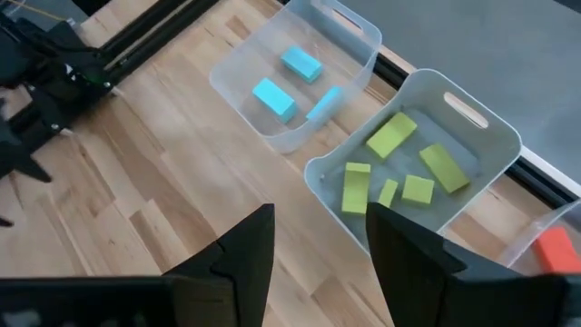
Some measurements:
**Question:** Camera distance of the green-block bin located at (x=472, y=155) (cm)? Just the number.
**Answer:** 36.4

**Question:** Camera distance of the spot at pixel (x=436, y=78) (cm)? Just the number.
**Answer:** 32.9

**Question:** Camera distance of the spot at pixel (x=221, y=53) (cm)? Just the number.
**Answer:** 49.0

**Question:** Camera distance of the spot at pixel (x=289, y=159) (cm)? Just the number.
**Answer:** 41.2

**Question:** Camera distance of the spot at pixel (x=371, y=151) (cm)? Just the number.
**Answer:** 37.1

**Question:** Camera distance of the spot at pixel (x=345, y=271) (cm)? Just the number.
**Answer:** 35.5

